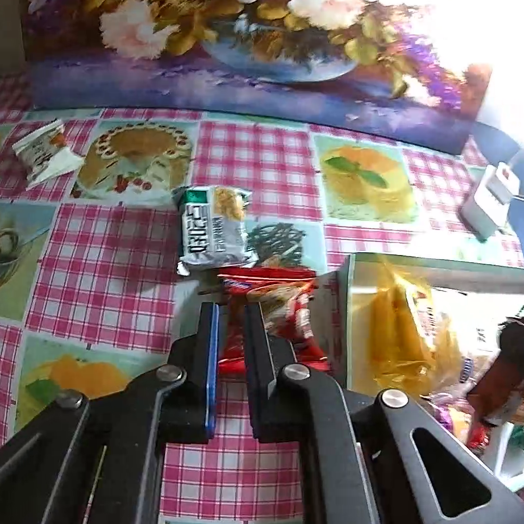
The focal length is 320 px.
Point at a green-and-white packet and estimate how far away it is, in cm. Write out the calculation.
Pixel: (212, 231)
Edge pixels: (216, 186), (216, 267)
Size in pixels = 267 - 186 = 81 px
Actual size ≈ 6.6 cm
Depth = focal length × actual size / size in pixels = 320 × 6.6 / 81 = 26.1 cm
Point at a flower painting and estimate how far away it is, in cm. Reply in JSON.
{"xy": [228, 2], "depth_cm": 26.5}
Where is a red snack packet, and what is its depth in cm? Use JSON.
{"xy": [279, 303], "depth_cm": 19.7}
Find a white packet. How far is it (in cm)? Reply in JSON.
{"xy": [46, 150], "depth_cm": 28.6}
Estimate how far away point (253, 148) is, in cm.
32.7
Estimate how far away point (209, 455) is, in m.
0.178
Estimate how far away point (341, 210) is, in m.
0.292
